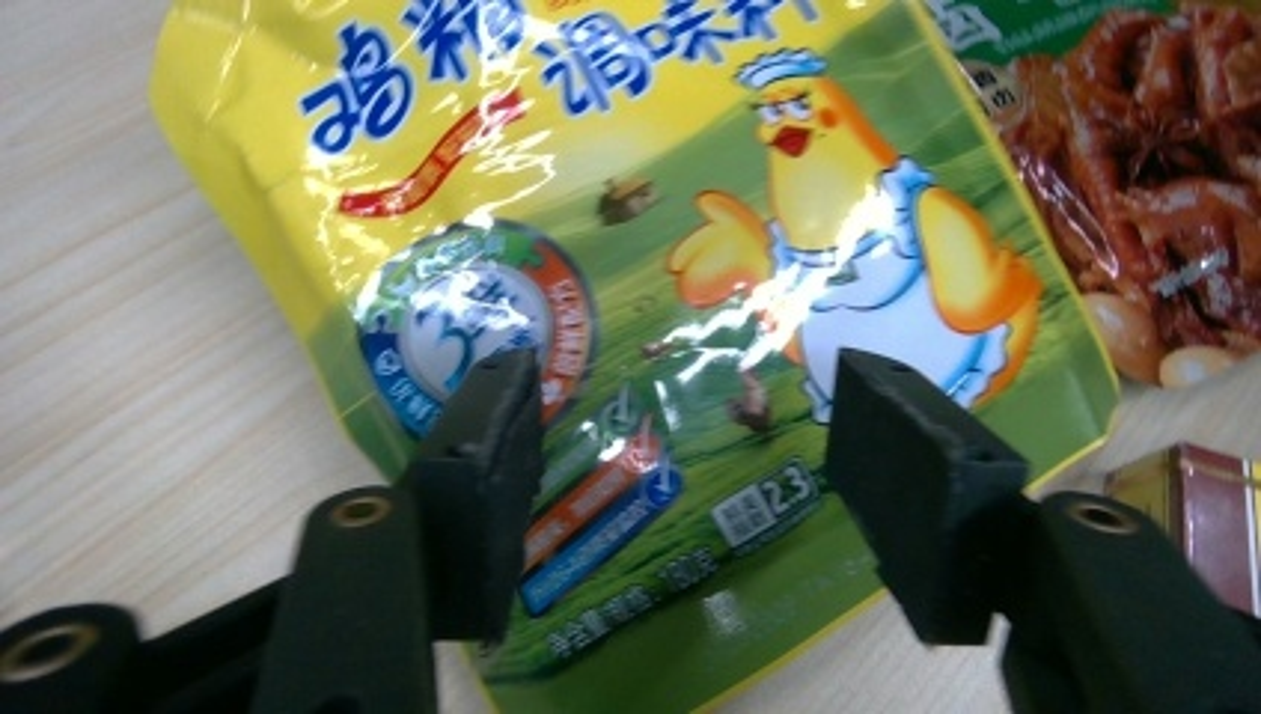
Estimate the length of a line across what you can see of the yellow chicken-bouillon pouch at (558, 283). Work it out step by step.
Real size: about 13.9 cm
Edge pixels: (340, 410), (951, 57)
Size in pixels = sqrt((951 - 340)^2 + (410 - 57)^2) = 706 px
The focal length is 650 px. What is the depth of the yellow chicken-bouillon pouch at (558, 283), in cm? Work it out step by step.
Distance = focal length * real size / size in pixels = 650 * 13.9 / 706 = 12.8 cm
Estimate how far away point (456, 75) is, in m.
0.12
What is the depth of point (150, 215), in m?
0.18
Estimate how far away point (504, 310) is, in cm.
11.8
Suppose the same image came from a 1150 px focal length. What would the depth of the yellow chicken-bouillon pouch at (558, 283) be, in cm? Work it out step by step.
Distance = focal length * real size / size in pixels = 1150 * 13.9 / 706 = 22.6 cm
